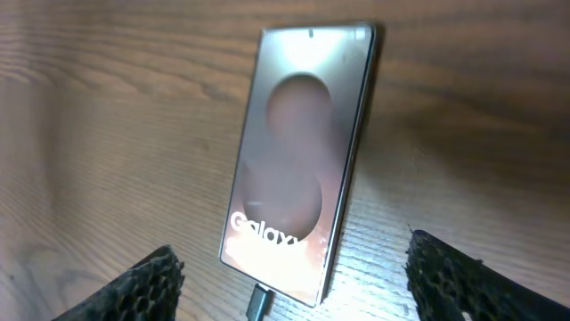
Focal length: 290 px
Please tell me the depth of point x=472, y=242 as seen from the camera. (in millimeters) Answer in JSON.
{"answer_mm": 137}

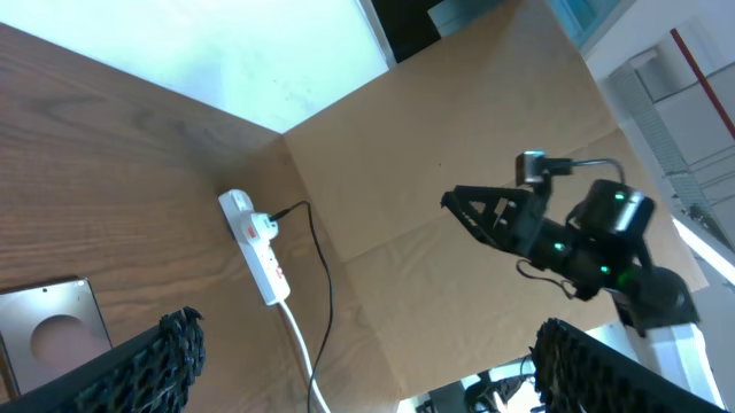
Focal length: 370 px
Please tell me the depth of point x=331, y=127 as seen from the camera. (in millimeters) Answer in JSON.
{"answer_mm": 1042}

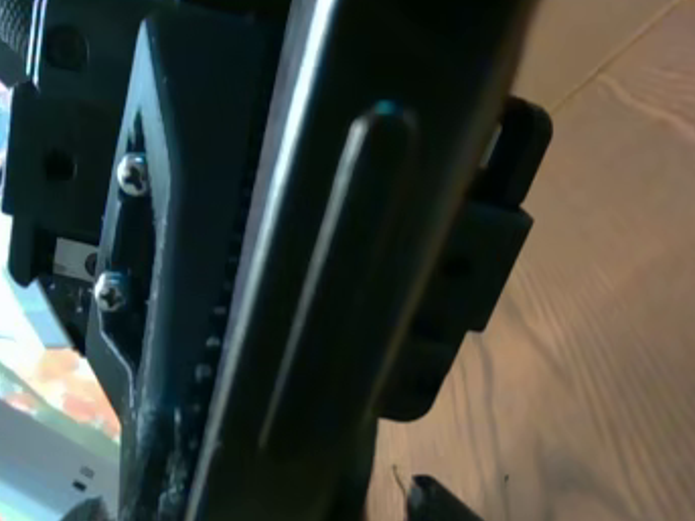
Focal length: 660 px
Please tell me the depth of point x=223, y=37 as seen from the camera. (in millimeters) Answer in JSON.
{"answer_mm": 110}

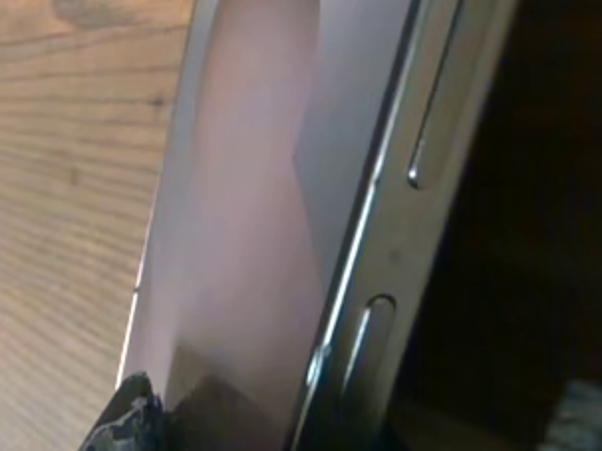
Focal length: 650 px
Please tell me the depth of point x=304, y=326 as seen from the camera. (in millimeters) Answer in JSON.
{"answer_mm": 69}

